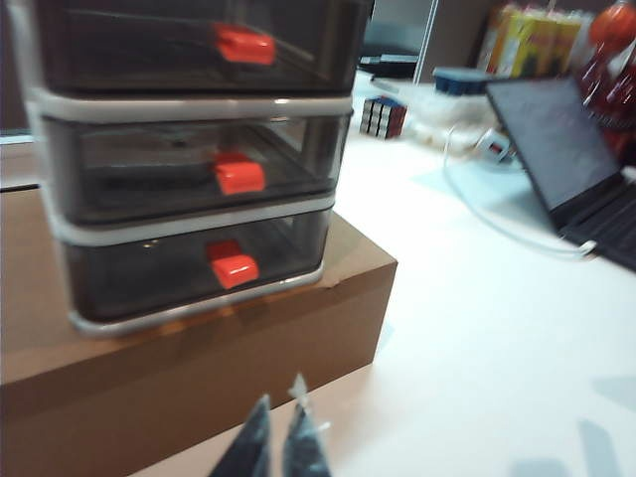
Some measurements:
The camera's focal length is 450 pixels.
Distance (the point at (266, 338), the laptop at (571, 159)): 0.60 metres.
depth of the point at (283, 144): 0.22 metres.
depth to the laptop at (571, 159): 0.67 metres.
